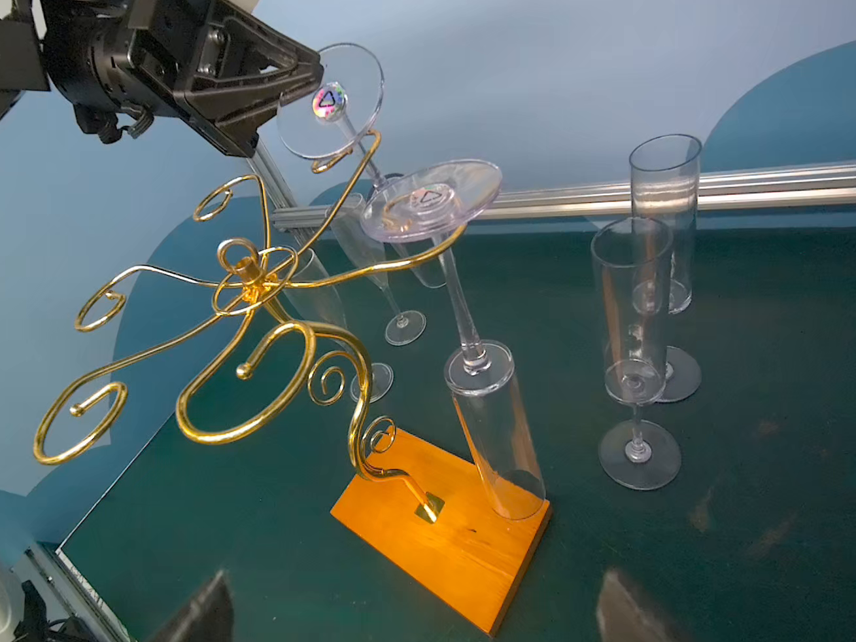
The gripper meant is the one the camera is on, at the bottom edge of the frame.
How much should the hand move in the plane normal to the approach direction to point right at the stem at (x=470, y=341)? 1.6 in to the right; 1.3 in down
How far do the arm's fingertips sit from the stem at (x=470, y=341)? approx. 7.3 in
